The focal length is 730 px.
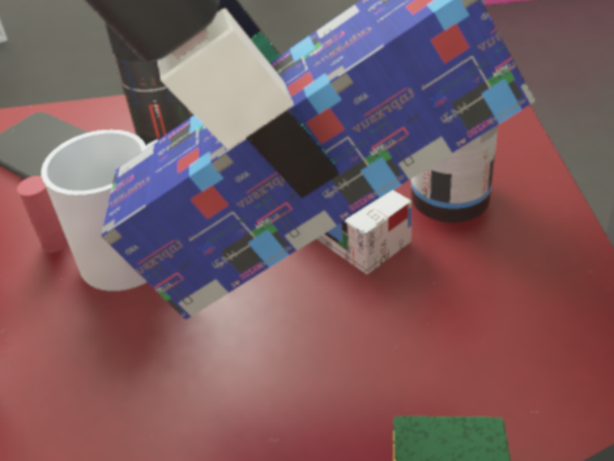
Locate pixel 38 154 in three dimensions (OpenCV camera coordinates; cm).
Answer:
(-25.1, -7.1, 66.9)

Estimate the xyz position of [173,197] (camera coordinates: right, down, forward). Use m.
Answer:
(-0.065, -0.016, 0.352)

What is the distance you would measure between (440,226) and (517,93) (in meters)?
0.23

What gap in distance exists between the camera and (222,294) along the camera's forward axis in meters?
0.39

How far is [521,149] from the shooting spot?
0.63 meters

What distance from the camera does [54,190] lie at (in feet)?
1.60

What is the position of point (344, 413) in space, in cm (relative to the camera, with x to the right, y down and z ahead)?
(2.3, 11.2, 45.5)

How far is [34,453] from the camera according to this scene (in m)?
0.45

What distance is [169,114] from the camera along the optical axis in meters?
0.60

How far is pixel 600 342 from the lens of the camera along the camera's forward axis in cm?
47.8

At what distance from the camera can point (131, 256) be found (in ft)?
1.20

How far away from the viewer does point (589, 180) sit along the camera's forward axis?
1.59 m

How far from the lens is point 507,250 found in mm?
544
